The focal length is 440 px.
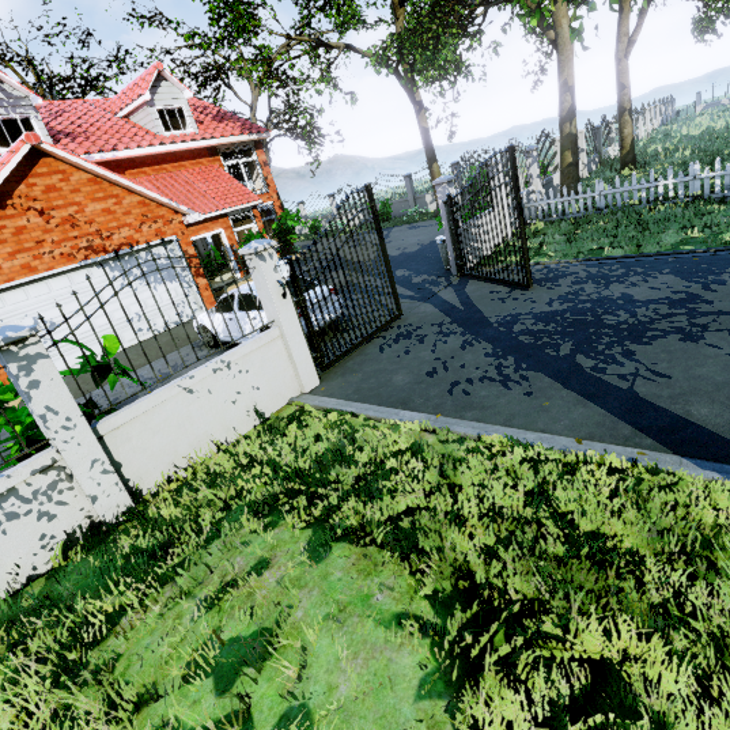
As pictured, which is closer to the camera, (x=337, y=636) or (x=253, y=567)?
(x=337, y=636)

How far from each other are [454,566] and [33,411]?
458cm

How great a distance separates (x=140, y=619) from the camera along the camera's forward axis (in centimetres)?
347

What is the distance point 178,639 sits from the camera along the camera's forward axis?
3430mm

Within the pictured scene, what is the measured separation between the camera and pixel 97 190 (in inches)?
459

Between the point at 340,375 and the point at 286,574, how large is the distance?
4.34 m

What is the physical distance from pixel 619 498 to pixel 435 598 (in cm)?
179

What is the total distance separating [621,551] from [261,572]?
2.87m

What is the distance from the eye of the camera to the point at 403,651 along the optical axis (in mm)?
3008

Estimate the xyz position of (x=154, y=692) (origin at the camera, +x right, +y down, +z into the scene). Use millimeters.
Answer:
(-1421, 2210, 3162)

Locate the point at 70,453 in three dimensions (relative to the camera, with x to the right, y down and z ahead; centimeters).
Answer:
(-325, 96, 500)

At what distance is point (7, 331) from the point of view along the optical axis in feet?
14.8

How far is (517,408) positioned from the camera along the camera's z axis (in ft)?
18.0

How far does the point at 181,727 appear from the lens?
272 cm

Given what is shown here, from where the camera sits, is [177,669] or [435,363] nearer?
[177,669]

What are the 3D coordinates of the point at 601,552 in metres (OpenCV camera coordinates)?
(1.85, 1.45, 3.43)

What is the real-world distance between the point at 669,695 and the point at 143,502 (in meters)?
5.38

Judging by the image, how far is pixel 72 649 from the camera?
3.47 metres

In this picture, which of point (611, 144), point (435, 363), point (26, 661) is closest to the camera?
point (26, 661)

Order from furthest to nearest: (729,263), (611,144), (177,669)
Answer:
(611,144), (729,263), (177,669)

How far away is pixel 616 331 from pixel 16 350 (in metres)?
7.68

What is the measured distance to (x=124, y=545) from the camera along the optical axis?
15.4ft

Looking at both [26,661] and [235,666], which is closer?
[235,666]
